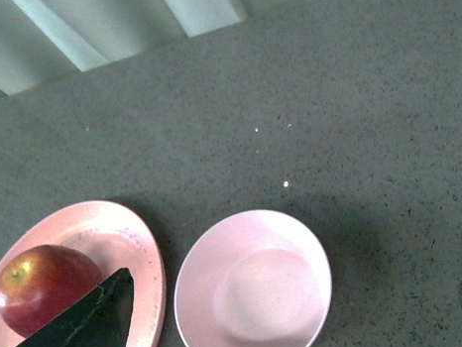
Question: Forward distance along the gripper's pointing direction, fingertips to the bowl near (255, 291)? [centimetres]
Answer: 16.2

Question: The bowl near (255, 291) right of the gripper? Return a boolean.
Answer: false

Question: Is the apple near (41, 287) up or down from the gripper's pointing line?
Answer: down

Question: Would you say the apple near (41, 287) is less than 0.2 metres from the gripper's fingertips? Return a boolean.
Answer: false

